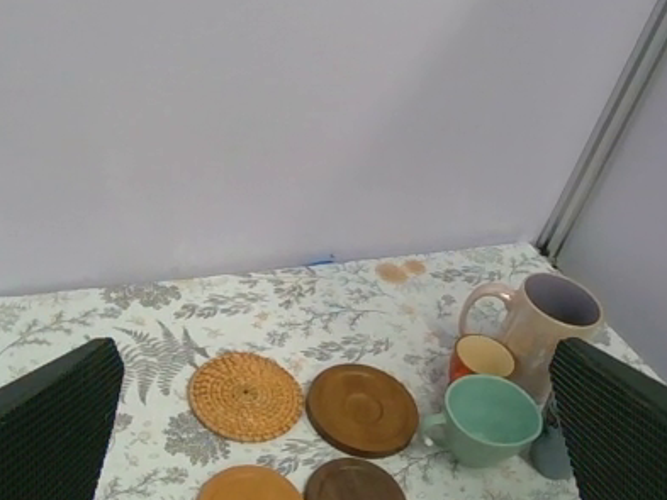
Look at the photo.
Q: At what distance from the camera does the spot at (469, 373) appear? Reply in plain English.
A: Depth: 71.6 centimetres.
Q: how far between the spot at (486, 241) and the spot at (72, 258)
Reply in plain English.
A: They're about 54.9 centimetres apart.
Q: Which is the more faraway one, the spot at (486, 241) or the spot at (72, 258)? Reply in plain English.
A: The spot at (486, 241) is more distant.
